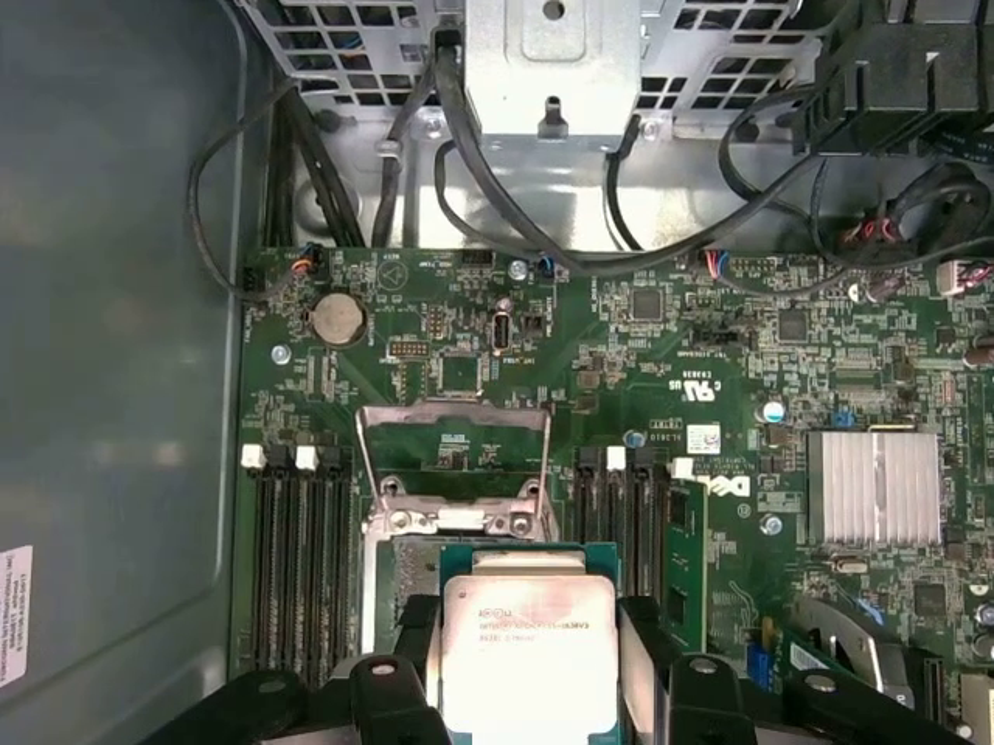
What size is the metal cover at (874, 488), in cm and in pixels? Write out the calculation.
True span ≈ 4.6 cm
Opposite edges: (809, 488), (940, 488)
Apparent span = 940 - 809 = 131 px
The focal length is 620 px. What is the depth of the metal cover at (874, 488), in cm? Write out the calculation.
Depth = focal length * true span / apparent span = 620 * 4.6 / 131 = 21.8 cm
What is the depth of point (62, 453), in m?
0.152
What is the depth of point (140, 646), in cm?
18.6
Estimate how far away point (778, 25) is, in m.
0.201
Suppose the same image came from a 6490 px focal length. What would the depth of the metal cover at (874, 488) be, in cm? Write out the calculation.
Depth = focal length * true span / apparent span = 6490 * 4.6 / 131 = 227.9 cm
